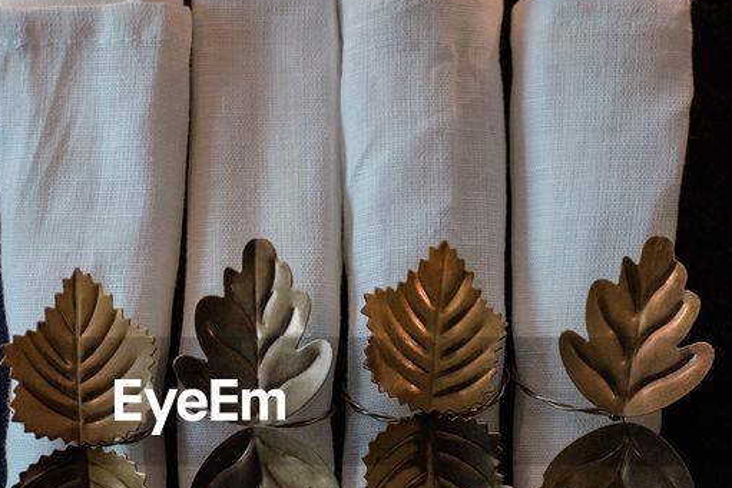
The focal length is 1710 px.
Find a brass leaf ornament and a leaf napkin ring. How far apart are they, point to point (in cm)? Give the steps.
Brass leaf ornament: at (639, 337), depth ≈ 42.6 cm
Leaf napkin ring: at (622, 389), depth ≈ 42.5 cm
Difference across the image ≈ 1.4 cm
Depth difference = 42.6 - 42.5 = 0.1 cm
Distance = sqrt(difference across the image^2 + depth difference^2) = sqrt(1.4^2 + 0.1^2) = 1.4 cm
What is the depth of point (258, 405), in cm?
42.4
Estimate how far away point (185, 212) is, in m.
0.453
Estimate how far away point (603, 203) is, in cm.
43.6
